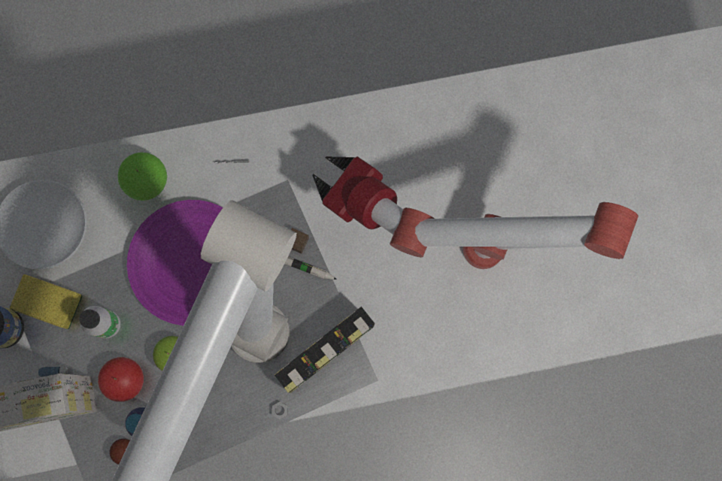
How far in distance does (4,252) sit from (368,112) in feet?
2.190

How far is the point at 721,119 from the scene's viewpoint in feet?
5.752

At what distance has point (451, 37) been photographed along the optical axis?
2.545m

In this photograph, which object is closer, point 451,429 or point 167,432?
point 167,432

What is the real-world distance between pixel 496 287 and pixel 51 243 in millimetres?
769

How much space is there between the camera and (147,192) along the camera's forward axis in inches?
65.18

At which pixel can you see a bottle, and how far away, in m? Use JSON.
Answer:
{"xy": [99, 322], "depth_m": 1.573}

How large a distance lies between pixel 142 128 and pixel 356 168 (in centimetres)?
113.1

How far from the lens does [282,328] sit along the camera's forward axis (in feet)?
5.081

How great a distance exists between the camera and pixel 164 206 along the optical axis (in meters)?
1.690

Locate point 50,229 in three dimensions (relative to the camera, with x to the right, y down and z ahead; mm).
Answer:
(-535, -19, 1699)

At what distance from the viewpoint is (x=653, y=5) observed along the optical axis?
2.567m

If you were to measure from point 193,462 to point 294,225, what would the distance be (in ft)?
1.424

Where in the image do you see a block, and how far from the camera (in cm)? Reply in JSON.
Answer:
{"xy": [299, 241], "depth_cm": 167.3}

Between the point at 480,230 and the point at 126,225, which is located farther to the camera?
the point at 126,225

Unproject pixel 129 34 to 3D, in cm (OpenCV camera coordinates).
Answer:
(-59.3, -52.8, 253.2)

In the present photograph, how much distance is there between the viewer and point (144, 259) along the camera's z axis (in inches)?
66.29

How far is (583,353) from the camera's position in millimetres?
1683

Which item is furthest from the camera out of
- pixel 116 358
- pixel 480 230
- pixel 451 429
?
pixel 451 429
